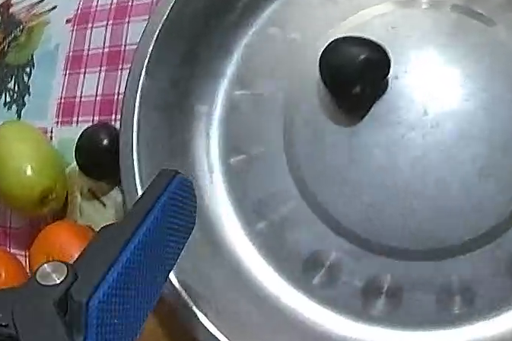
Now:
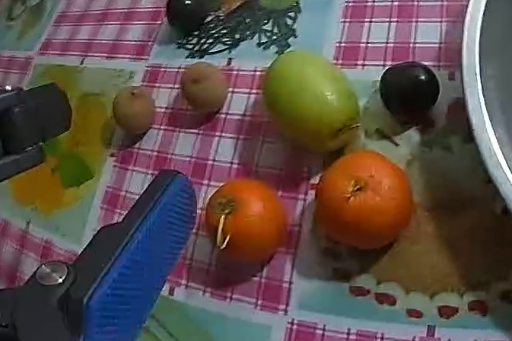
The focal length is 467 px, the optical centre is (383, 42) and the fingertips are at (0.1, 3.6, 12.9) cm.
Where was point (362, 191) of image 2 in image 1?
[54, 263]
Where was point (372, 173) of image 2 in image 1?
[62, 244]
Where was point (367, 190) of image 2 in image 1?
[58, 262]
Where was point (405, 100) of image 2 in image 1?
[94, 165]
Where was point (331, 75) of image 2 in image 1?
[36, 143]
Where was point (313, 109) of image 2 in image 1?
[15, 183]
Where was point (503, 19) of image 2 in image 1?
[177, 69]
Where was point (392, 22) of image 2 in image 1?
[101, 71]
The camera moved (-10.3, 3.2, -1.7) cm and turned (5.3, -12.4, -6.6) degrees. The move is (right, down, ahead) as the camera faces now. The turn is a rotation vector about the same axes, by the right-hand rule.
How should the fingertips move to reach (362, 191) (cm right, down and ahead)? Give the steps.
Same point in image 1: (54, 263)
Lens distortion: too large to triangulate
Estimated depth ≈ 17.0 cm
Right of the camera ≈ -0.8 cm
Down from the camera ≈ 5.6 cm
From the fingertips = (right, down, depth) - fingertips = (-0.8, 5.6, 17.0) - (0.1, 3.6, 12.9) = (-0.9, 2.0, 4.1) cm
Is that point where the fingertips would close? no
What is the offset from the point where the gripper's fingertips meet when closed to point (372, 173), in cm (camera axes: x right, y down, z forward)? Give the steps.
Same point in image 1: (62, 244)
Lens distortion: too large to triangulate
Estimated depth ≈ 17.5 cm
Right of the camera = (x - centre x) × depth / focal length = (372 - 383) × 17.5 / 467 = -0.4 cm
Down from the camera = (y - centre y) × depth / focal length = (173 - 42) × 17.5 / 467 = 4.9 cm
From the fingertips = (right, down, depth) - fingertips = (-0.4, 4.9, 17.5) - (0.1, 3.6, 12.9) = (-0.5, 1.3, 4.6) cm
Is that point where the fingertips would close? no
